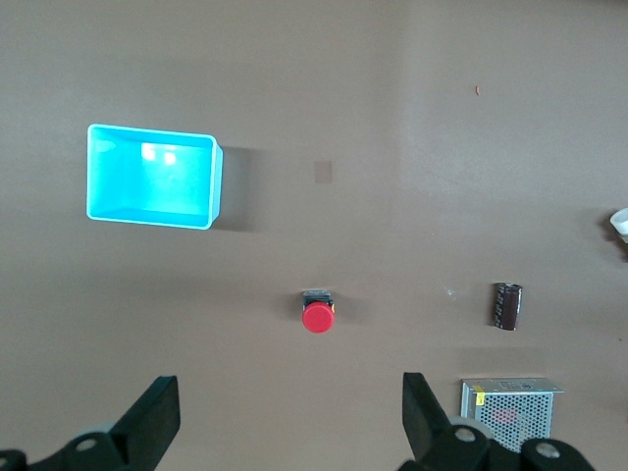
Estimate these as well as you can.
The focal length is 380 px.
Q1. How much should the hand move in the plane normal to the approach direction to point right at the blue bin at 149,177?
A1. 8.4in to the left; 4.5in up.

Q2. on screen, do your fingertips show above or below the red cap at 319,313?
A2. Below.

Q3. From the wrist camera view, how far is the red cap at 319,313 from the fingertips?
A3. Approximately 11.7in.

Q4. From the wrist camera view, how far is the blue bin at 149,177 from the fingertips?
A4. Approximately 16.8in.

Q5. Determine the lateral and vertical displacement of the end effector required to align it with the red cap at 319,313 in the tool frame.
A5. 0.5in to the right; 2.1in down.

